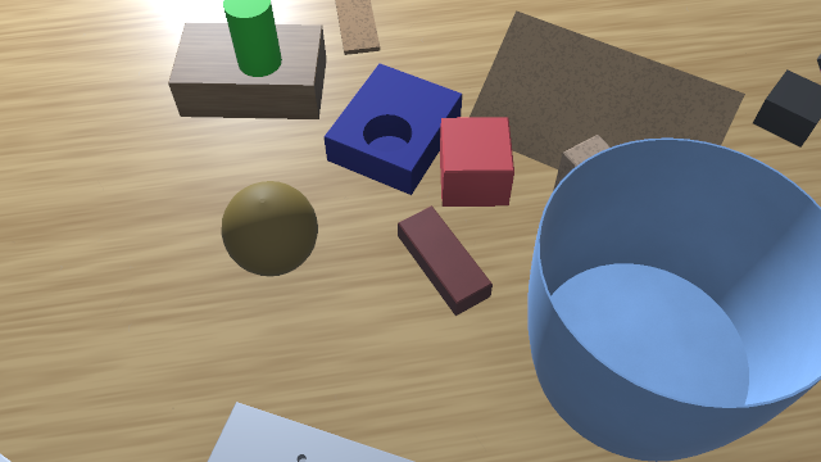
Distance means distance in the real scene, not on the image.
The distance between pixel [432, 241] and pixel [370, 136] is 9.9 centimeters.
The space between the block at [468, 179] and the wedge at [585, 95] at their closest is 0.5 centimeters.
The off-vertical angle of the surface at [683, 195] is 4°.
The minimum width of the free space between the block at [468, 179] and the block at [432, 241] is 1.2 centimeters.
